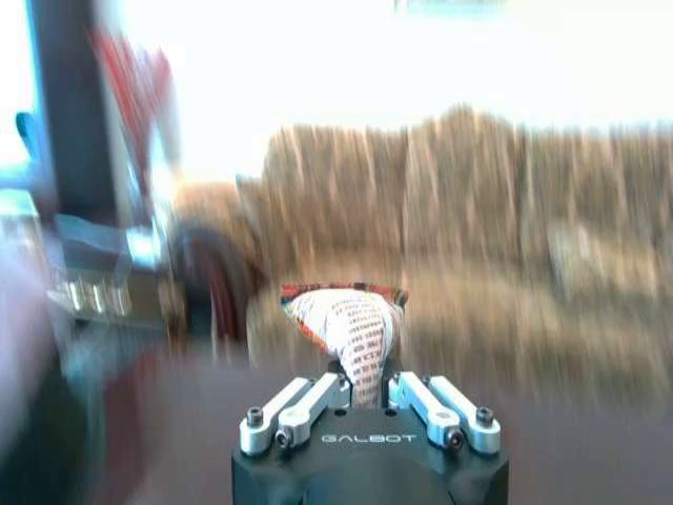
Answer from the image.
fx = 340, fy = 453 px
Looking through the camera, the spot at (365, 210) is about 102 centimetres away.
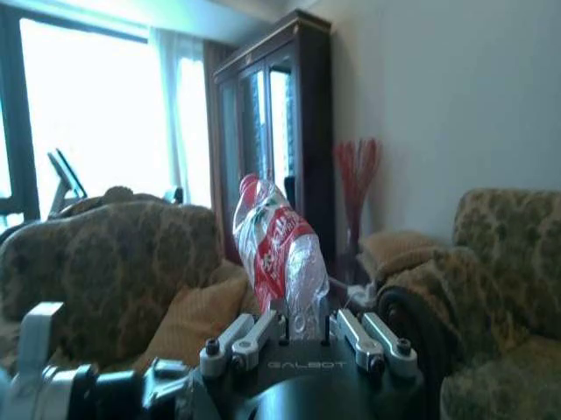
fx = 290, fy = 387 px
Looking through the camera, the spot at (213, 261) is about 164 centimetres away.
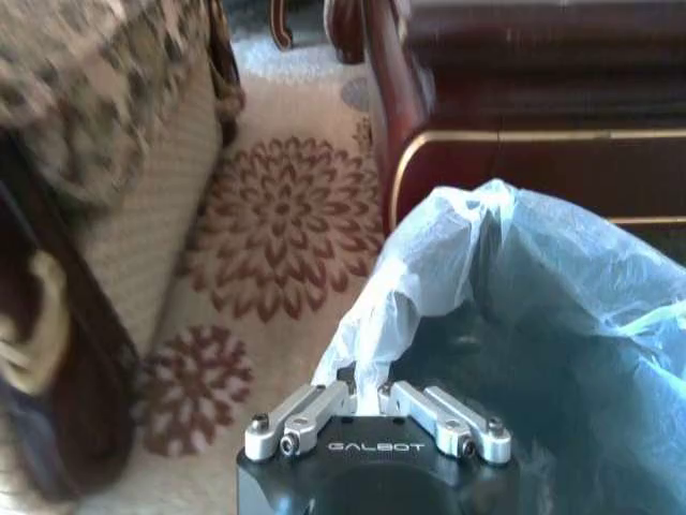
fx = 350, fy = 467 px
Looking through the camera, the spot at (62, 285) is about 41 centimetres away.
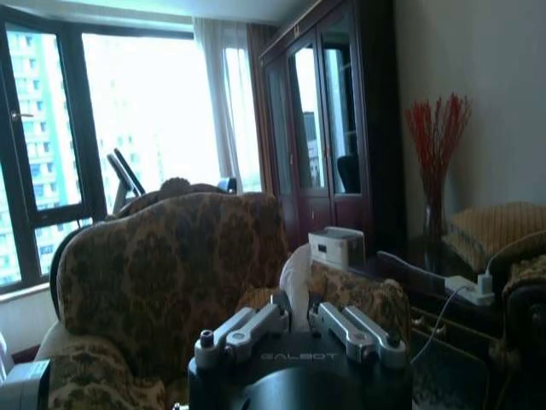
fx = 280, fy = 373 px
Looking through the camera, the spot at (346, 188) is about 232 centimetres away.
